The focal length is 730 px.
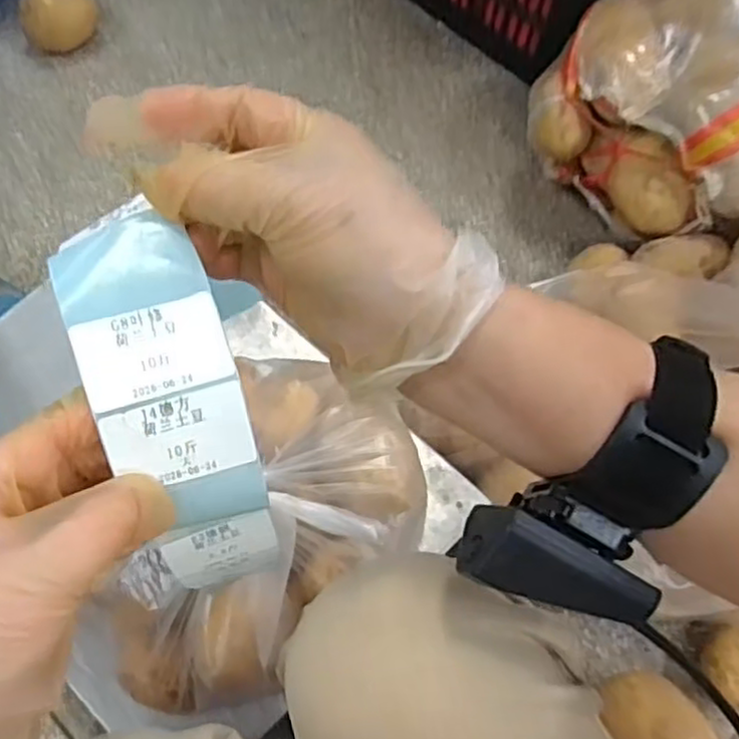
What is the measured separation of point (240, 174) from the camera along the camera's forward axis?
0.245 meters

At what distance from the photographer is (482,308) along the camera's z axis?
0.818 ft

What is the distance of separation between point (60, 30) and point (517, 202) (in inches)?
25.09

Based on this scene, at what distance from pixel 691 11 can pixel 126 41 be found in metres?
0.698

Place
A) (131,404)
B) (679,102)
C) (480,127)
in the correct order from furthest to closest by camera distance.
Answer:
1. (480,127)
2. (679,102)
3. (131,404)

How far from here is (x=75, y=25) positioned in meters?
1.015

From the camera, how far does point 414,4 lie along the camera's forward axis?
1168 mm

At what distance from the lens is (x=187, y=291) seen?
0.254 m

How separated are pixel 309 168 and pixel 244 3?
102.1 cm

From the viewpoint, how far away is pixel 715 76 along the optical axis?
0.852 m

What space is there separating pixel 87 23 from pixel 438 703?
1047 millimetres

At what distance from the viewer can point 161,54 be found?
1.064m

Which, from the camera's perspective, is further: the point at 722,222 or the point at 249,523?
the point at 722,222

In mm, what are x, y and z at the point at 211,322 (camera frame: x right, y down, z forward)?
(-55, -15, 253)

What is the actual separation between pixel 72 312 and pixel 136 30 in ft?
3.212

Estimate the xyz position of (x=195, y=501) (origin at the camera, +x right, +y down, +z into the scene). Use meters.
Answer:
(-0.063, 0.048, 0.253)

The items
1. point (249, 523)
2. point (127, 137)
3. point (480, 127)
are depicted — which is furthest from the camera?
point (480, 127)

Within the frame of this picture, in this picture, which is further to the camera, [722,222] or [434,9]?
[434,9]

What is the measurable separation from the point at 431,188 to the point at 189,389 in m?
0.811

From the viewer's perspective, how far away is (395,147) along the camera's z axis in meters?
1.039

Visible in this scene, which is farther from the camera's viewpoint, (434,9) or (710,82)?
(434,9)

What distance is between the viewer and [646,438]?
0.833 feet

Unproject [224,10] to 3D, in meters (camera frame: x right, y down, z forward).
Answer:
(-0.218, -0.504, 1.130)
